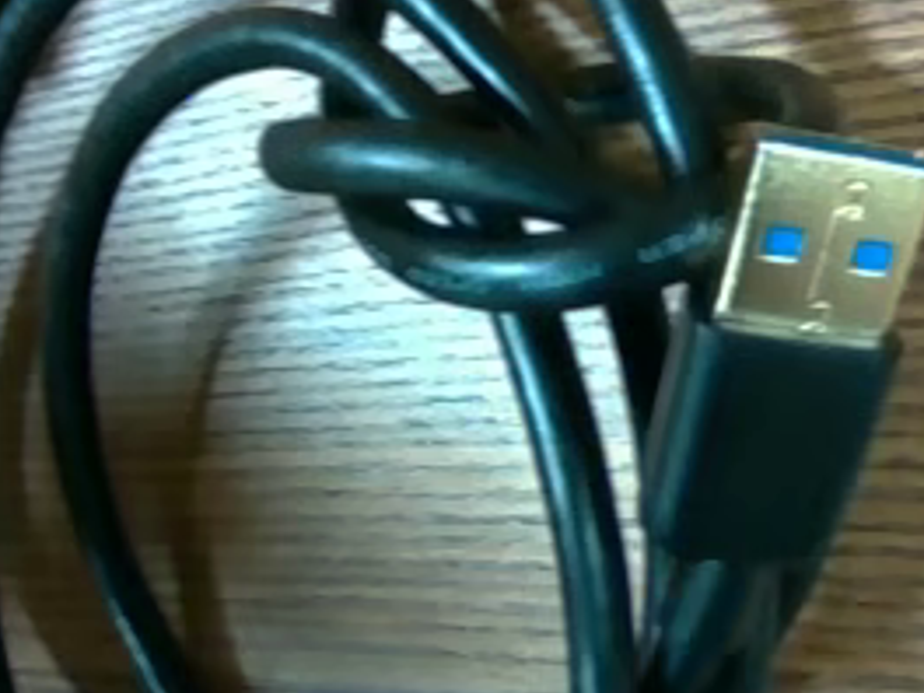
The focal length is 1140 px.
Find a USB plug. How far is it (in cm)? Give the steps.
Position in the image: (785, 362)
Edges: (731, 557), (842, 141)
Span in pixels = sqrt((842 - 731)^2 + (557 - 141)^2) = 431 px
Actual span: about 3.0 cm
Distance = focal length * actual span / span in pixels = 1140 * 3.0 / 431 = 7.9 cm
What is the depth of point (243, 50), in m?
0.108
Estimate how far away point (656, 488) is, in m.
0.084
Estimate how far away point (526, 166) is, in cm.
8.8
